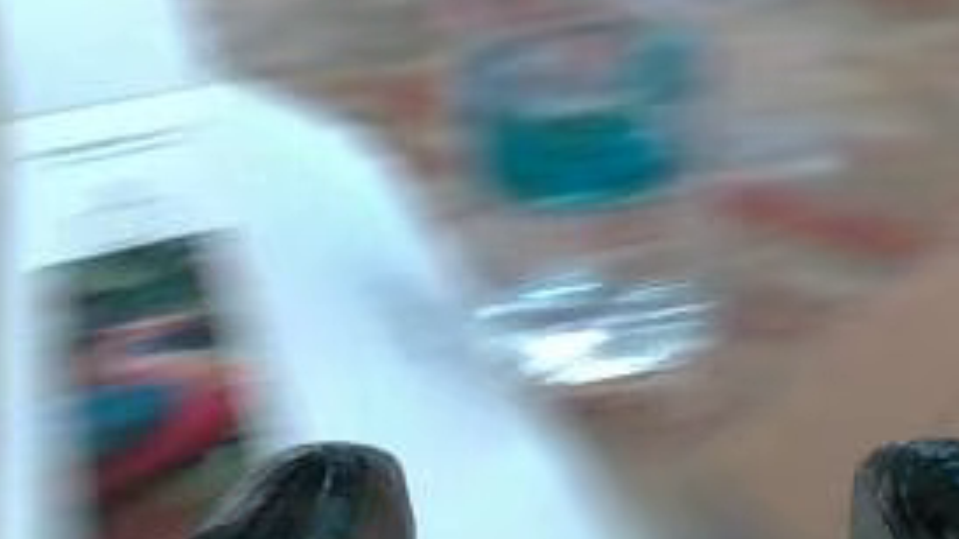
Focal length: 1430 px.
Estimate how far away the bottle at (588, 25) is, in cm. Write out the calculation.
True size ≈ 4.7 cm
Edges: (451, 42), (677, 15)
Apparent size = √((677 - 451)² + (42 - 15)²) = 228 px
Depth = focal length · true size / apparent size = 1430 · 4.7 / 228 = 29.5 cm
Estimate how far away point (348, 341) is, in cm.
27.5
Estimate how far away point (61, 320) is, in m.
0.285
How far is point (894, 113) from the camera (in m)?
0.419
